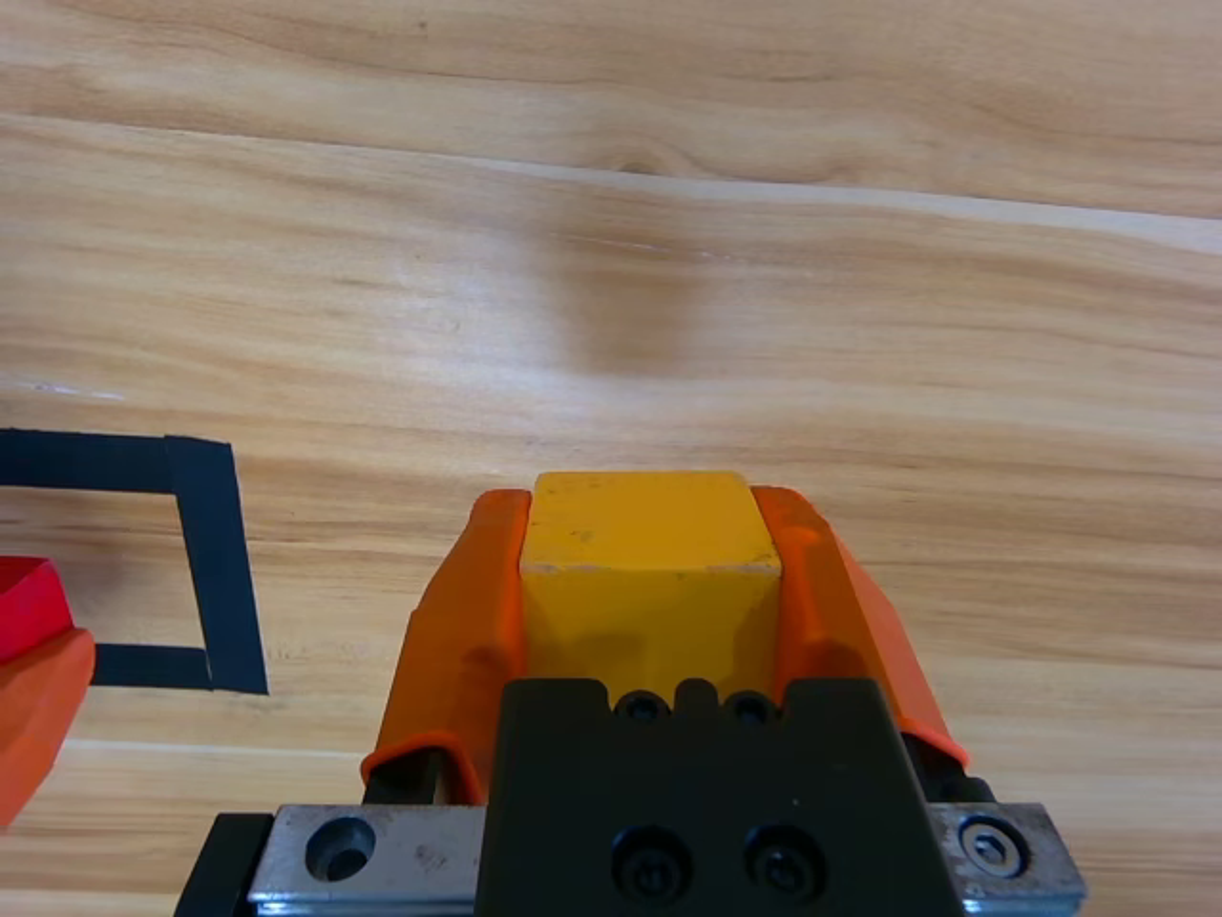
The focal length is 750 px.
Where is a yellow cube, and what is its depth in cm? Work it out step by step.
Pixel: (652, 568)
Edge pixels: (524, 587), (778, 587)
Span in pixels = 778 - 524 = 254 px
Real span: about 3.8 cm
Distance from the camera = focal length * real span / span in pixels = 750 * 3.8 / 254 = 11.2 cm
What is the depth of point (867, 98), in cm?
18.8
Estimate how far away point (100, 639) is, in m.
0.261
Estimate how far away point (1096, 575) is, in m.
0.258
